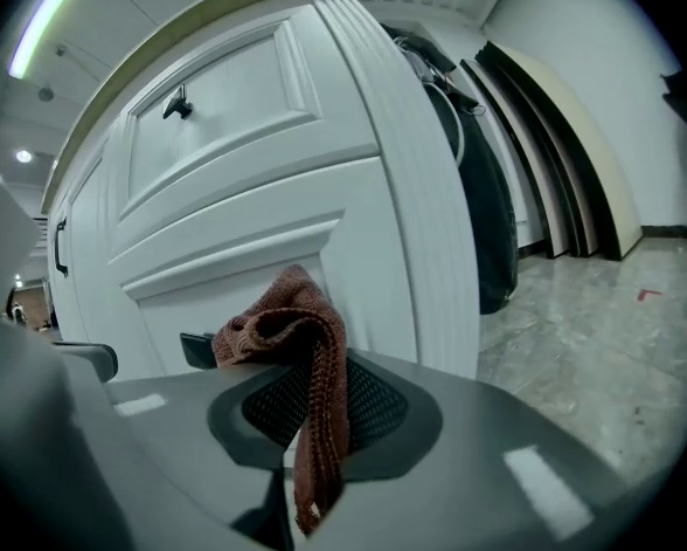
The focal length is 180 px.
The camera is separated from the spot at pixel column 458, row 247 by 10.4 cm.
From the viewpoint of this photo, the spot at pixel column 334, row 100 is 8.9 cm away.
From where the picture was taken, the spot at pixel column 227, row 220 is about 9.8 cm away.
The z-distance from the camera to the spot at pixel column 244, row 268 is 10.6 cm.
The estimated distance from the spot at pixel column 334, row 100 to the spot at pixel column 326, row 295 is 13.5 cm.
